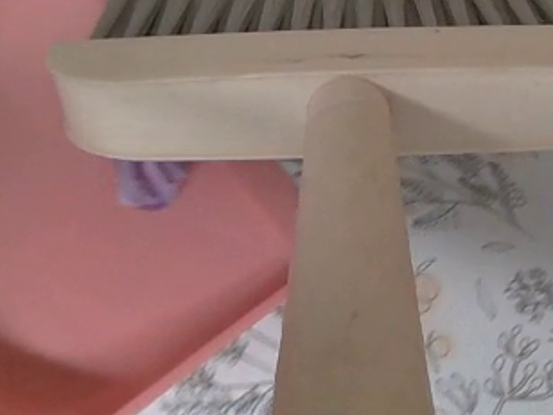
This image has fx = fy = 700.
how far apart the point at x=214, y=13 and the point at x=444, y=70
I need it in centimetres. about 8.0 cm
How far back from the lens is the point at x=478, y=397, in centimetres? about 23.4 cm
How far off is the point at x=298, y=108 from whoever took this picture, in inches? about 6.8 in
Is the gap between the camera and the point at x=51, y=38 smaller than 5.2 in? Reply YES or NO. NO
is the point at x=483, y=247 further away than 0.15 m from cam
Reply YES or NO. YES
